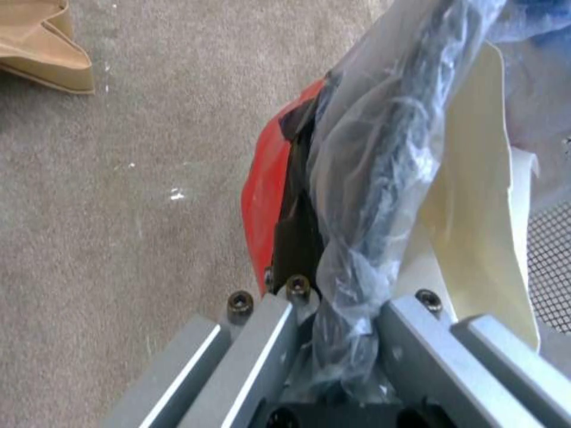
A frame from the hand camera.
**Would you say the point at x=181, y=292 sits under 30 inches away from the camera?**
yes

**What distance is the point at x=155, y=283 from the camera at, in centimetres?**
roughly 35.2 centimetres

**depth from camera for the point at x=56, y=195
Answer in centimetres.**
roughly 33.1 centimetres

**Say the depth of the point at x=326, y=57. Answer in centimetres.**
roughly 52.0 centimetres

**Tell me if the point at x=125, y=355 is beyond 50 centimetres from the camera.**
no

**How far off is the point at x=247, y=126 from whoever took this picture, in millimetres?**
roughly 442 millimetres

